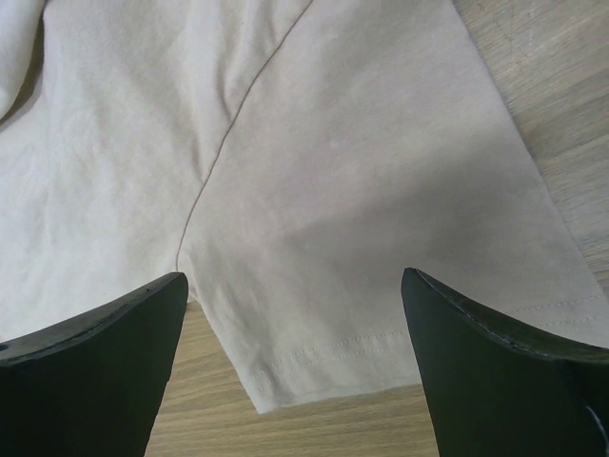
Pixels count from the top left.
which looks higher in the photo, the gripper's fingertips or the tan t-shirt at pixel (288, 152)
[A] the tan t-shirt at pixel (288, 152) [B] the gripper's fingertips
[A]
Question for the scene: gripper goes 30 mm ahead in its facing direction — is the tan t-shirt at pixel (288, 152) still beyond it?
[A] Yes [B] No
[A]
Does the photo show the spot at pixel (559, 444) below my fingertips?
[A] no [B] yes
[B]
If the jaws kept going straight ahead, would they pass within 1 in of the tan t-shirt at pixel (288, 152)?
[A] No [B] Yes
[B]
